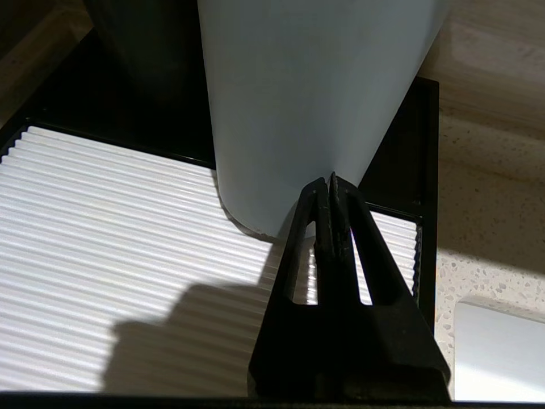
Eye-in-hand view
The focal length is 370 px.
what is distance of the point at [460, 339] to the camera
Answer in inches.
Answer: 8.7 inches
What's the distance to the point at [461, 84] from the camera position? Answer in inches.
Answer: 9.3 inches
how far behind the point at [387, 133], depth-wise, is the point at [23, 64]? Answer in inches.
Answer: 1.6 inches
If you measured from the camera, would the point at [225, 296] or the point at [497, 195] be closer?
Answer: The point at [225, 296]
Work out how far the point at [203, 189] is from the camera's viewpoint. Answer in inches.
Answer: 6.8 inches
